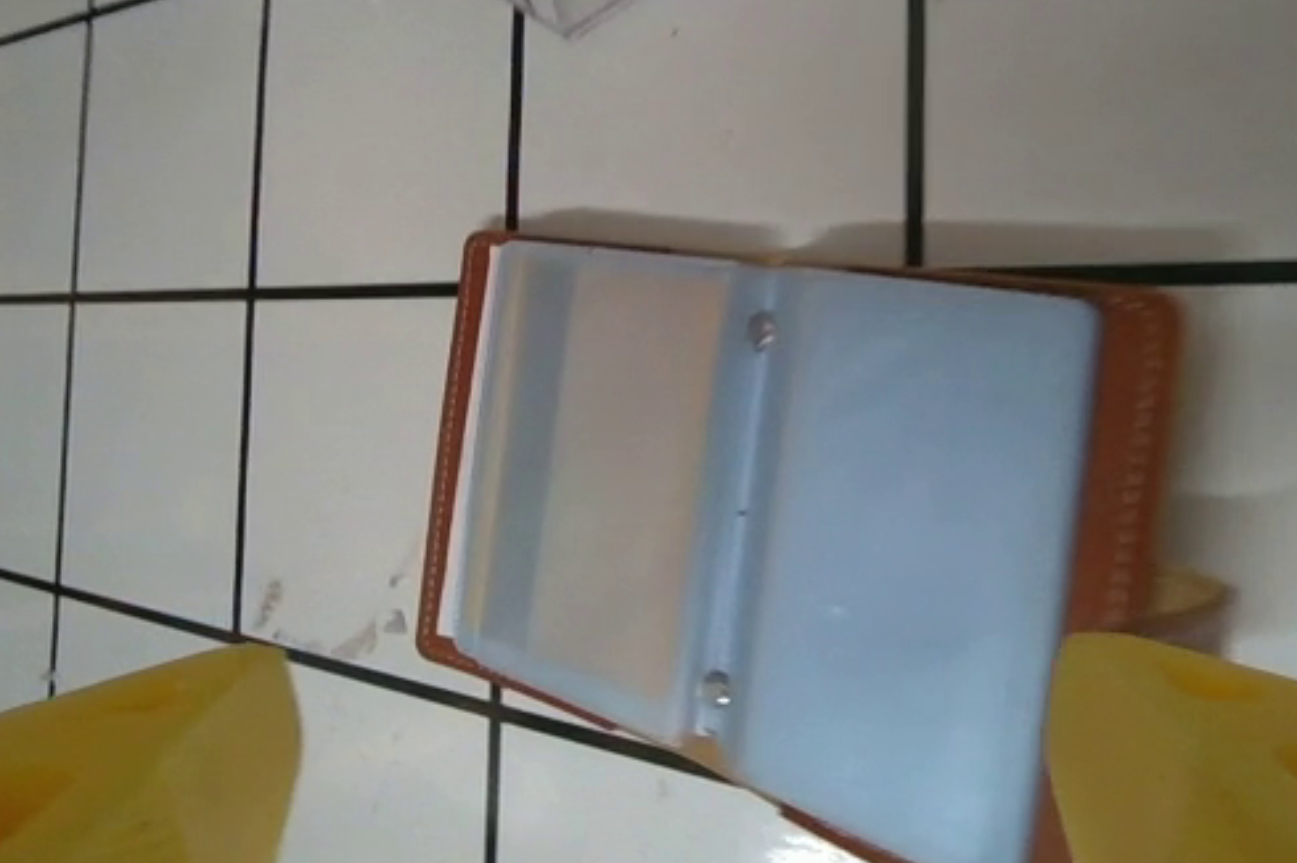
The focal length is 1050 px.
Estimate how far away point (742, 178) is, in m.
0.218
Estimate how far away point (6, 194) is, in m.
0.392
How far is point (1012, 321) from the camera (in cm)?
17.1
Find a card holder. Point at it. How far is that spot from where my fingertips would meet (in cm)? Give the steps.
Where the fingertips would meet: at (670, 696), depth ≈ 9.3 cm
Card holder: at (914, 512), depth ≈ 18.1 cm
Forward = object depth - fingertip depth = 18.1 - 9.3 = 8.8 cm
Right of the fingertips ≈ 4.4 cm
Down from the fingertips ≈ 0.1 cm
Distance = sqrt(forward^2 + right^2 + down^2) = sqrt(8.8^2 + 4.4^2 + 0.1^2) = 9.8 cm
